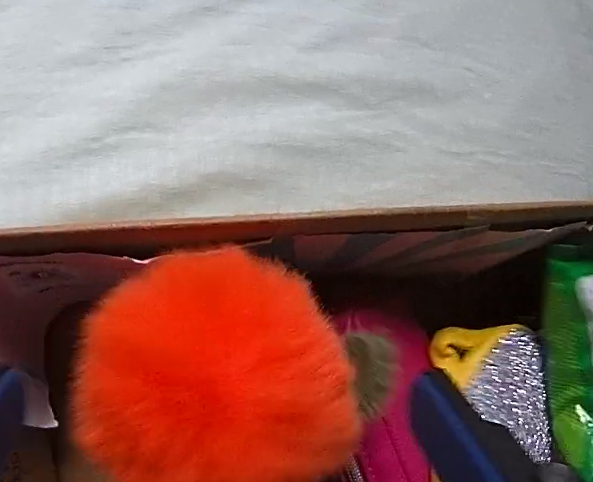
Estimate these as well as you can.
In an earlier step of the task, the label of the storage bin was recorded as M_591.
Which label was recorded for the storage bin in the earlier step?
The label recorded for the storage bin was M_591.
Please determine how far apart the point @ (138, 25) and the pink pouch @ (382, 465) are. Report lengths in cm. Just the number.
23.8
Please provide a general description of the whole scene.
A fluffy orange pom-pom dominates the foreground, in front of an open box of assorted items, including a bright pink zipped item, a yellow and sparkly silver item and a shiny green packet. Pale, wrinkled fabric lies beyond the edge of the box. Dark blue gripper fingers are partly visible near the bottom of the picture.
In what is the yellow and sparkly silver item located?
In an open box.
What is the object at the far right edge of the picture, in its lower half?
It is a shiny green packet.
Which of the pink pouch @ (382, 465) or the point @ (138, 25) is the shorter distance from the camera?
pink pouch
